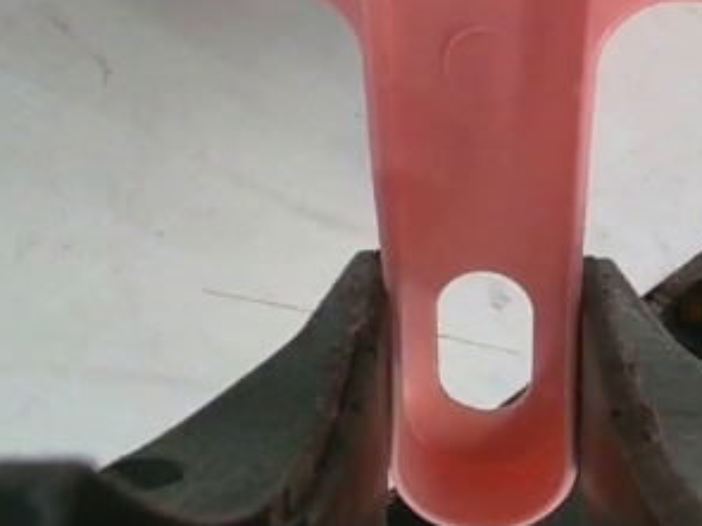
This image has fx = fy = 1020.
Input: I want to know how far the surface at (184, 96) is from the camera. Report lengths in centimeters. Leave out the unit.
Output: 18.2
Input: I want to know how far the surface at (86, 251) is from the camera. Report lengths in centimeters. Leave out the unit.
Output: 22.0
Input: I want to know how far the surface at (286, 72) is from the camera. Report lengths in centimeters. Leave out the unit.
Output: 17.4
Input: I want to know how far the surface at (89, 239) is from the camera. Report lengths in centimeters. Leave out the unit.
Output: 21.7
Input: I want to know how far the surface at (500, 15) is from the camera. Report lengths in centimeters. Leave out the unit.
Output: 11.5
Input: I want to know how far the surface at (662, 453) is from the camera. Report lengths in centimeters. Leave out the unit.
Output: 7.6
